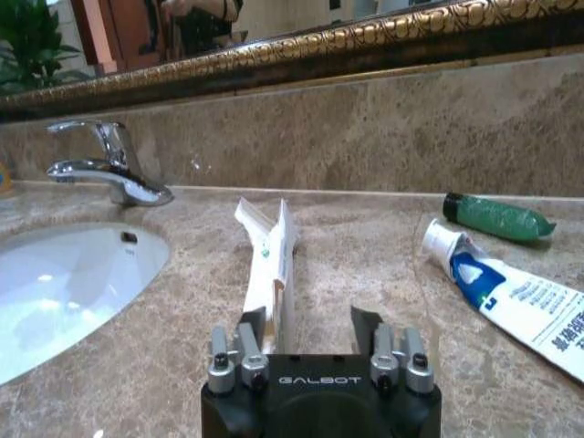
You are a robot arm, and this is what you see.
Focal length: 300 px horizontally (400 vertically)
How far off is the spot at pixel (x=133, y=82) from whoever took this picture? 56.9 cm
Work out how far the spot at pixel (x=465, y=81) is from the spot at pixel (x=470, y=318). 24.3 cm
What's farther from the viewpoint: the spot at pixel (x=532, y=344) or the spot at pixel (x=373, y=282)? The spot at pixel (x=373, y=282)
Quick one: depth of the spot at pixel (x=470, y=318)? 22.6 cm
What is the distance between the spot at pixel (x=373, y=282) and the spot at pixel (x=200, y=248), measured point to point? 22.1 cm
Depth reading at the spot at pixel (x=47, y=141)? 75.8 cm
